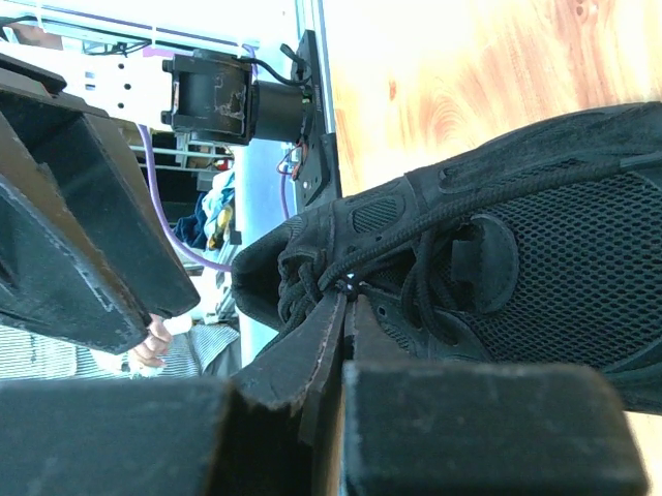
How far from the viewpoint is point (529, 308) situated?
0.111 m

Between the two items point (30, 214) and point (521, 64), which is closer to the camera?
point (30, 214)

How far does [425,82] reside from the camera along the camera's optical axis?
290 mm

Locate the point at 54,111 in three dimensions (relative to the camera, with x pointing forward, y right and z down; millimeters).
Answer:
(153, -91, -46)

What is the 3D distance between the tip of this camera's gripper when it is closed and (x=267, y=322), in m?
0.121

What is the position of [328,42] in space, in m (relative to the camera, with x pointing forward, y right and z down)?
(0.471, -0.002, -0.218)

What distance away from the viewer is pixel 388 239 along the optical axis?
156 millimetres

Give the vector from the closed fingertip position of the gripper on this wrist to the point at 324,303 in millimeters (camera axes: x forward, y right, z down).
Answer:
(-19, -8, -1)

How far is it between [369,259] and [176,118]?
1.092 ft

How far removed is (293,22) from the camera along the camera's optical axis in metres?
0.600

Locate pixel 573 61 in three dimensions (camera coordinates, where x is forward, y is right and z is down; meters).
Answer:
(0.179, 0.103, -0.079)

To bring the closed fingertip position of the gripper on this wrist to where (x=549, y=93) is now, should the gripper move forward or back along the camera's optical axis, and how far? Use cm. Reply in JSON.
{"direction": "forward", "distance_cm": 4.2}

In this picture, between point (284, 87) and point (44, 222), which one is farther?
point (284, 87)

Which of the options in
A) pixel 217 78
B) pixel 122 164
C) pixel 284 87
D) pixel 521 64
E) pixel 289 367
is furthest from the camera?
pixel 284 87

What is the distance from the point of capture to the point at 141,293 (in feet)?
0.551

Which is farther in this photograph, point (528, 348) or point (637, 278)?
point (528, 348)

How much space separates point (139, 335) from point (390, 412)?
11.3cm

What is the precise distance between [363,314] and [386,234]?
56 millimetres

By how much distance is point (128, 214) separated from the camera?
16.5 centimetres

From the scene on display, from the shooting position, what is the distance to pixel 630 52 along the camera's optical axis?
0.510 feet

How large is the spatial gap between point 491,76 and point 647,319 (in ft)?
0.572

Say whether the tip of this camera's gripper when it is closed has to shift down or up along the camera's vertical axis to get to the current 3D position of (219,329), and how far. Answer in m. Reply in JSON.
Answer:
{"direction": "down", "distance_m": 0.180}

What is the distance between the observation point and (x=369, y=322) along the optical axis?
11.0 cm

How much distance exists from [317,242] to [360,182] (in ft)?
0.673

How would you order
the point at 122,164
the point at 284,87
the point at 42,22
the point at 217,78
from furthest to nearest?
the point at 42,22, the point at 284,87, the point at 217,78, the point at 122,164

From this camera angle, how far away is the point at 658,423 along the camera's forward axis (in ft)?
0.472

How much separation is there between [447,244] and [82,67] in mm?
403
